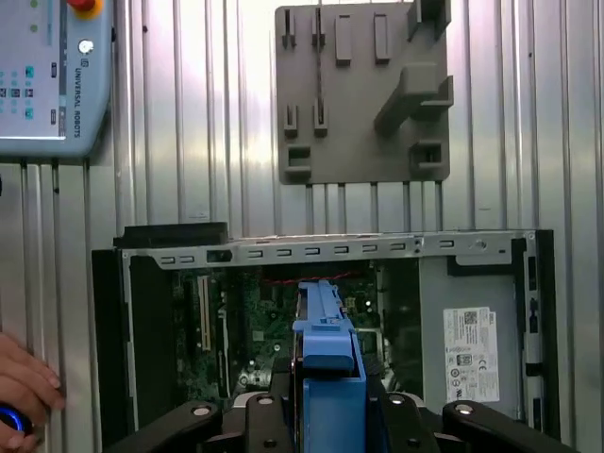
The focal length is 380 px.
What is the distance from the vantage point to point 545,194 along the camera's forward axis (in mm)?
459

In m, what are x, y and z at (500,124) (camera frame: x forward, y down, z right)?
(0.460, -0.132, 0.249)

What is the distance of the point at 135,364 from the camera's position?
0.981 ft

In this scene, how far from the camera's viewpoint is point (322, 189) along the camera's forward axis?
0.463 metres

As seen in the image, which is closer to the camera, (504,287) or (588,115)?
(504,287)

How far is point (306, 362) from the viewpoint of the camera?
130 mm

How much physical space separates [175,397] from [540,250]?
405mm

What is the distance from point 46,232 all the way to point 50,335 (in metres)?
0.130

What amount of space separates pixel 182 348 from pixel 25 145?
0.301 m

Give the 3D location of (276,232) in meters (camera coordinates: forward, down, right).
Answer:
(0.465, 0.002, -0.029)

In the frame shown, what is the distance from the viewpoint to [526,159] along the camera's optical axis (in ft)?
1.508

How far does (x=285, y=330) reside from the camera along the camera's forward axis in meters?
0.446

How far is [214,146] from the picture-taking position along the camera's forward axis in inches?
18.34

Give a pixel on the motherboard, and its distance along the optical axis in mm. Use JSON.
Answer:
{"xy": [256, 321], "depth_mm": 447}

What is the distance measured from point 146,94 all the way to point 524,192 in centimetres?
48.6

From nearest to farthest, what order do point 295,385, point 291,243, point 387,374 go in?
point 295,385
point 291,243
point 387,374

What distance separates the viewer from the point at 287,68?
1.501 feet

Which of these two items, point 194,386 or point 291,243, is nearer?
point 291,243
